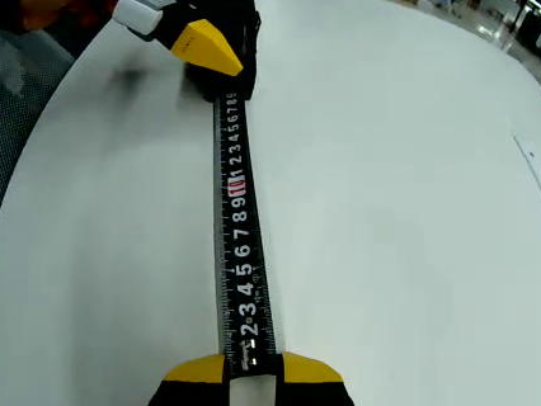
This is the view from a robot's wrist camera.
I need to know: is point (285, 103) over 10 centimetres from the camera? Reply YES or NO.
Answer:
YES
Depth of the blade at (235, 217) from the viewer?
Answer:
13.7 centimetres
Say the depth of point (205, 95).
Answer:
19.9 centimetres
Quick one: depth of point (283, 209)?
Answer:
15.7 centimetres
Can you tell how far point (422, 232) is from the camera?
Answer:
15.5 centimetres
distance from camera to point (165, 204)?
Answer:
15.4 centimetres
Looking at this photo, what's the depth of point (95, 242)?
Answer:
14.0 centimetres
